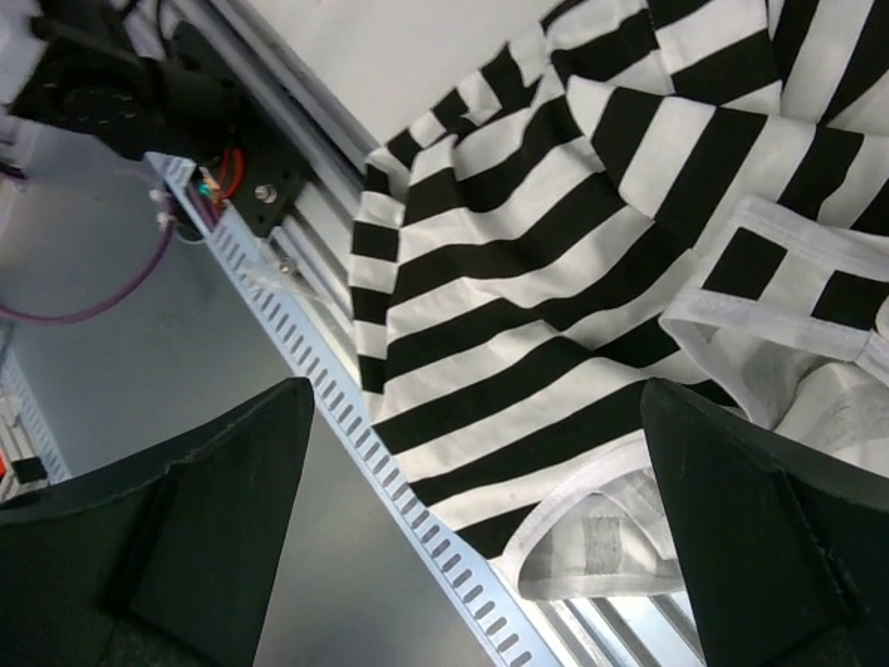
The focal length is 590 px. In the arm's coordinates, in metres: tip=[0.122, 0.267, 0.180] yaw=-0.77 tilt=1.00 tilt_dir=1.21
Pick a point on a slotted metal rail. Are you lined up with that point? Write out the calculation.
Slotted metal rail: at (434, 550)
Spot straight below the gripper: (649, 359)
Gap right in the picture: about -0.139 m
Gap up in the picture: about -0.124 m
Picture right, in the arm's axes = (cos(yaw), sin(yaw)) = (cos(-0.77), sin(-0.77)) = (0.718, -0.696)
Picture up, in the arm's axes = (-sin(yaw), cos(yaw)) = (0.696, 0.718)
Move = gap right * picture right + gap up * picture up = -0.139 * (0.718, -0.696) + (-0.124) * (0.696, 0.718) = (-0.186, 0.008) m
Target = tip + move = (0.122, 0.267) + (-0.186, 0.008) = (-0.064, 0.275) m
Distance to move = sqrt((-0.186)^2 + 0.008^2) = 0.186 m
Lined up (within 0.02 m)? 0.186 >= 0.02, so no
